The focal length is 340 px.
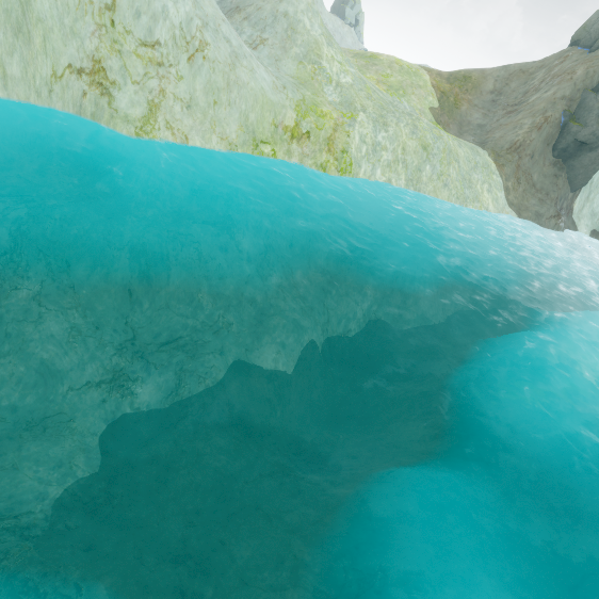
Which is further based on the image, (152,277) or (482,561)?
(152,277)

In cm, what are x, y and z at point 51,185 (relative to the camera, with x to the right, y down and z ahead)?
(-1084, -496, 1453)

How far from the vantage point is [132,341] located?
14.6m

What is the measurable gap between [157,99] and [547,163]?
35881 millimetres

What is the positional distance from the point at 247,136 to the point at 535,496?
20668 mm

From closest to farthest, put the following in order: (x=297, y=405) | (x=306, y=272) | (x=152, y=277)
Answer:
(x=152, y=277) → (x=297, y=405) → (x=306, y=272)

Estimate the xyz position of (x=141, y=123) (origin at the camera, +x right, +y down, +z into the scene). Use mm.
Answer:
(-7621, -8471, 16106)

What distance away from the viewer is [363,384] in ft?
67.6

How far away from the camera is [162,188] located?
1596cm

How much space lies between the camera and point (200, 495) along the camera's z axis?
1236 cm

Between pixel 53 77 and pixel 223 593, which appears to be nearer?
pixel 223 593

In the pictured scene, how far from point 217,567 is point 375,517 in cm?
489

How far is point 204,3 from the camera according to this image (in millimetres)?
17329

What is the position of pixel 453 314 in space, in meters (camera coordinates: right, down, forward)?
(12.00, 1.21, 27.10)

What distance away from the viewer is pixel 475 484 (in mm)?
11204

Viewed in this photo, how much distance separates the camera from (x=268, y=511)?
38.6 ft

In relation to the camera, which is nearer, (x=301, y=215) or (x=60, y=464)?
(x=60, y=464)

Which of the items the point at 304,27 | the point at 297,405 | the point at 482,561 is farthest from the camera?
the point at 304,27

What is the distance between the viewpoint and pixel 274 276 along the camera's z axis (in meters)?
18.6

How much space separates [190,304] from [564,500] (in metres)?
15.7

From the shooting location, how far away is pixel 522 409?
47.1ft

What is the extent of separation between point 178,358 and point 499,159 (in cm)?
3411

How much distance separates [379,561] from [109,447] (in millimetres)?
10511
